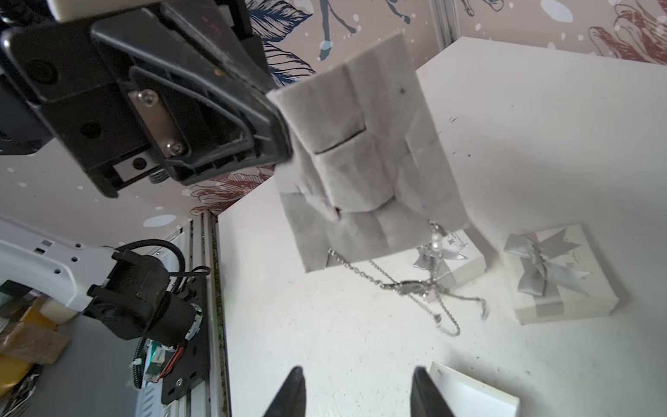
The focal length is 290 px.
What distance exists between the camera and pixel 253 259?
0.526 metres

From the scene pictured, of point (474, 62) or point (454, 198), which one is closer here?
point (454, 198)

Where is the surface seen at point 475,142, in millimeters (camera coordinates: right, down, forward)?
(225, -96, 442)

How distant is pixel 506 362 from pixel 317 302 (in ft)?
0.756

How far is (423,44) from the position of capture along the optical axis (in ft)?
2.406

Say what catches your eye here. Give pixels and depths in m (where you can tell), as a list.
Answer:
- foam insert (362, 162): 0.094 m
- silver bow (558, 274): 0.237 m
- silver necklace (411, 285)

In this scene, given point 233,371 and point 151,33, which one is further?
point 233,371

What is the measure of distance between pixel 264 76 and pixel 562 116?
18.01 inches

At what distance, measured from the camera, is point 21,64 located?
0.106 meters

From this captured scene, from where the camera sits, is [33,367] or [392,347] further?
[33,367]

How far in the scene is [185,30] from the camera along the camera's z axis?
0.118m

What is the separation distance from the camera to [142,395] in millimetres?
441

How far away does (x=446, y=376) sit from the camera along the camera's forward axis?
0.266 meters

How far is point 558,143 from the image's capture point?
14.39 inches

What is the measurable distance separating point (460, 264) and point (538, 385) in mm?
113

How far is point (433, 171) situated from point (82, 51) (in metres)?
0.132

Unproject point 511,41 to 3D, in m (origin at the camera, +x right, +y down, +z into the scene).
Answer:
(0.376, -0.326, 0.589)

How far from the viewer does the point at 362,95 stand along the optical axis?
0.291ft
